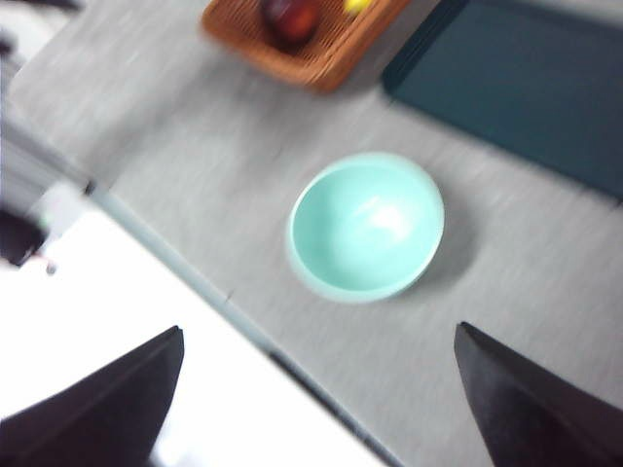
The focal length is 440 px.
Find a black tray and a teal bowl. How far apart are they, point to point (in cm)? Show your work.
Black tray: at (527, 88), depth ≈ 39.0 cm
Teal bowl: at (367, 226), depth ≈ 39.1 cm
Gap across the image ≈ 18.6 cm
Depth gap = 39.1 − 39.0 = 0.1 cm
Straight-line distance = √(gap across the image² + depth gap²) = √(18.6² + 0.1²) = 18.6 cm
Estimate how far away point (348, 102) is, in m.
0.45
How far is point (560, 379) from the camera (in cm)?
8.9
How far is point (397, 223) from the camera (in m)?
0.38
